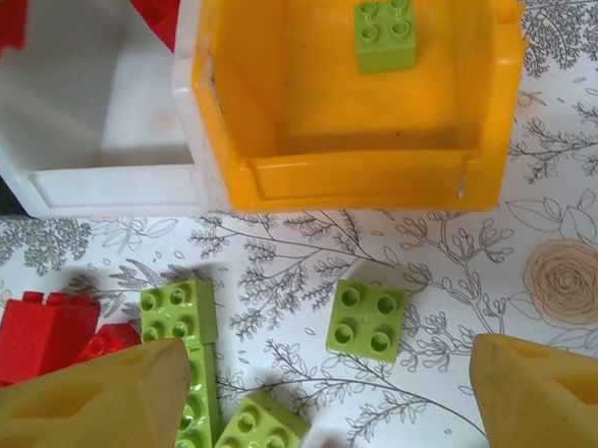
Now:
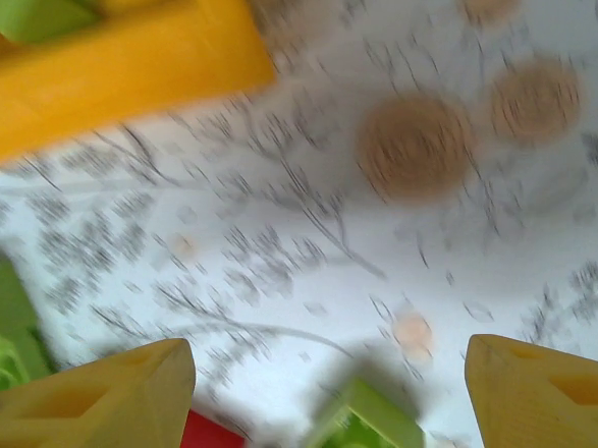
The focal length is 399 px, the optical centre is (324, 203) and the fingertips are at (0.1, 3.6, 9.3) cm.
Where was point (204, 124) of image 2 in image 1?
[407, 223]
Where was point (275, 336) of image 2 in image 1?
[425, 404]
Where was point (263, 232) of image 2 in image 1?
[435, 315]
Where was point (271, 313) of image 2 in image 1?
[426, 383]
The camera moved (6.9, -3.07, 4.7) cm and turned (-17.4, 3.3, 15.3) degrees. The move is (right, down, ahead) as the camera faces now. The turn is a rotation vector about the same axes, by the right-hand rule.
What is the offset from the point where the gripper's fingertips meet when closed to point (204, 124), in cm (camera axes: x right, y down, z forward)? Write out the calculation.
Same point in image 1: (407, 223)
Lens distortion: small
Corrected for the turn = (407, 223) rotated by (17.4, -3.3, -15.3) degrees = (372, 81)
Shift in x = 372 − 204 = 168 px
Pixels from centre = 372 − 324 = 48 px
Depth = (focal length × move right − pixels from centre × move ahead) / shift = (399 × 6.9 − 48 × 4.7) / 168 = (2753.1 − 225.6) / 168 = 2527.5 / 168 = 15.0 cm
Right of the camera = (x − centre x) × depth / focal length = (204 − 324) × 15.0 / 399 = -4.5 cm
Down from the camera = (y − centre y) × depth / focal length = (124 − 203) × 15.0 / 399 = -3.0 cm
From the fingertips = (right, down, depth) − fingertips = (-4.5, -3.0, 15.0) − (0.1, 3.6, 9.3) = (-4.6, -6.6, 5.7) cm
Would closing now pinch that exact spot? no
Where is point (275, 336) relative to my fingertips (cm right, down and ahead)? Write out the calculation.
Same point in image 1: (425, 404)
Lens distortion: small
Corrected for the turn = (425, 404) rotated by (17.4, -3.3, -15.3) degrees = (423, 242)
Shift in x = 423 − 275 = 148 px
Pixels from centre = 423 − 324 = 99 px
Depth = (focal length × move right − pixels from centre × move ahead) / shift = (399 × 6.9 − 99 × 4.7) / 148 = (2753.1 − 465.3) / 148 = 2287.8 / 148 = 15.5 cm
Right of the camera = (x − centre x) × depth / focal length = (275 − 324) × 15.5 / 399 = -1.9 cm
Down from the camera = (y − centre y) × depth / focal length = (336 − 203) × 15.5 / 399 = 5.2 cm
From the fingertips = (right, down, depth) − fingertips = (-1.9, 5.2, 15.5) − (0.1, 3.6, 9.3) = (-2.0, 1.6, 6.2) cm
Would closing now pinch that exact spot? no
